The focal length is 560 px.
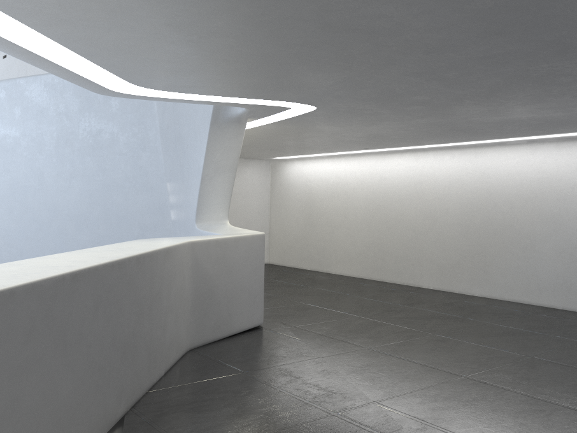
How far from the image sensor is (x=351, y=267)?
17.9 meters

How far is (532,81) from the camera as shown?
726 cm

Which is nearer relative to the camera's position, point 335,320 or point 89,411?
point 89,411

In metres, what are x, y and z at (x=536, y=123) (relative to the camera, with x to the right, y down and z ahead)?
(4.65, -1.74, 10.68)

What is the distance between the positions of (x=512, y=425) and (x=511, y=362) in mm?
2590

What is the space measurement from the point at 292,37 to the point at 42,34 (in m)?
2.27

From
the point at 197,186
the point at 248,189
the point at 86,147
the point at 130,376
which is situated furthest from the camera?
the point at 248,189

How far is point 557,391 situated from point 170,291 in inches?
200

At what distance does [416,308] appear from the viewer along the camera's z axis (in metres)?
12.6

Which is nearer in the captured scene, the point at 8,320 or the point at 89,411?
the point at 8,320

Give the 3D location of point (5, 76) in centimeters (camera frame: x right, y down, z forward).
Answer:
(-1547, -767, 3052)

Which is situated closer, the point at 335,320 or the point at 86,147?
the point at 335,320

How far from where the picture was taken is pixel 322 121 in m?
11.0

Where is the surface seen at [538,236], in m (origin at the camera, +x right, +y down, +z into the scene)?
(5.84, 0.47, 13.32)

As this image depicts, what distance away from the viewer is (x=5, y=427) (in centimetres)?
374

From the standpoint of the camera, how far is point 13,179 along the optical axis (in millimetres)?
16419

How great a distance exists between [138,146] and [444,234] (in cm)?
840

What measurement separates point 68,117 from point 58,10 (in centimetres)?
1185

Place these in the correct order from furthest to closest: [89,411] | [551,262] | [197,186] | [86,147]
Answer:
[86,147], [551,262], [197,186], [89,411]

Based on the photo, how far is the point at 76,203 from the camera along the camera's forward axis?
605 inches

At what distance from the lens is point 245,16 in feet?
15.4

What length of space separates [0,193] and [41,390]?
1431 cm

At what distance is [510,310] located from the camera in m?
12.6
